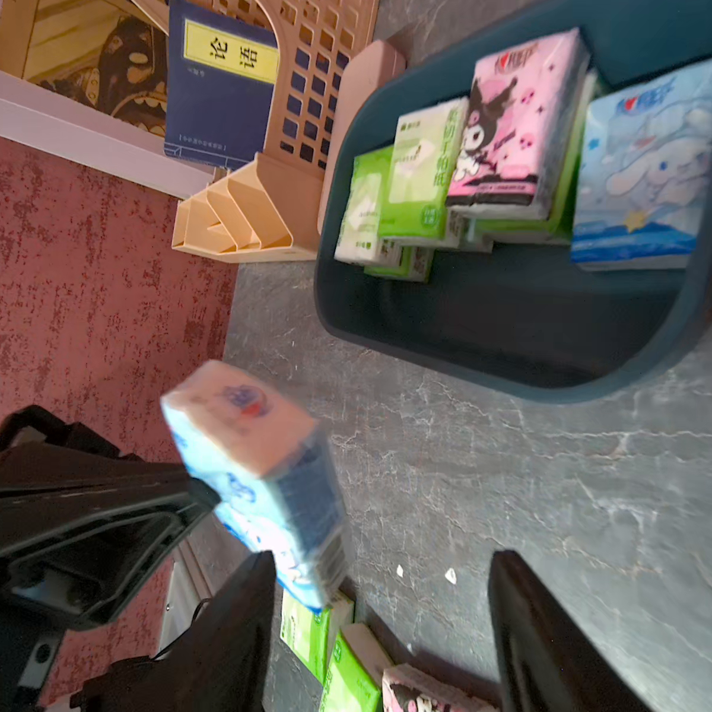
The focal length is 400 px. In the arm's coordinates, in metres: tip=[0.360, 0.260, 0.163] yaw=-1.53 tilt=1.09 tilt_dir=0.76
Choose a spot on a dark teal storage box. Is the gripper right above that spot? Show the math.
Dark teal storage box: at (543, 330)
Spot straight below the gripper: (630, 525)
Error right in the picture ≈ -0.027 m
Error up in the picture ≈ 0.094 m
Picture right, in the arm's axes = (cos(yaw), sin(yaw)) = (cos(-1.53), sin(-1.53)) = (0.041, -0.999)
Picture up, in the arm's axes = (-sin(yaw), cos(yaw)) = (0.999, 0.041)
Move = error right × picture right + error up × picture up = -0.027 × (0.041, -0.999) + 0.094 × (0.999, 0.041) = (0.093, 0.031) m
New position = tip + move = (0.360, 0.260) + (0.093, 0.031) = (0.453, 0.291) m
Length of the move = √(0.093² + 0.031²) = 0.098 m
Lined up (within 0.02 m)? 0.098 ≥ 0.02, so no
